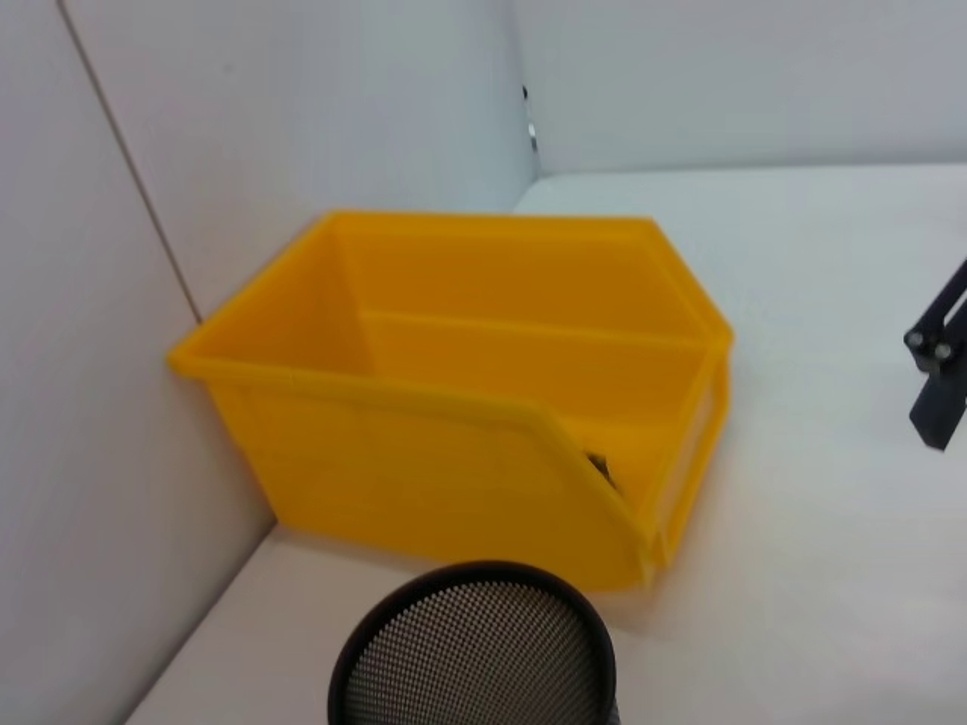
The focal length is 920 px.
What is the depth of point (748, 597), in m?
0.391
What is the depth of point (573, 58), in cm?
71.5
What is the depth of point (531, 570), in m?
0.292
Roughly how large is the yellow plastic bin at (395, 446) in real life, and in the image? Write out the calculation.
Physical span ≈ 24.3 cm
Edges: (204, 325), (719, 424)
Span in pixels = √((719 - 204)² + (424 - 325)²) = 524 px
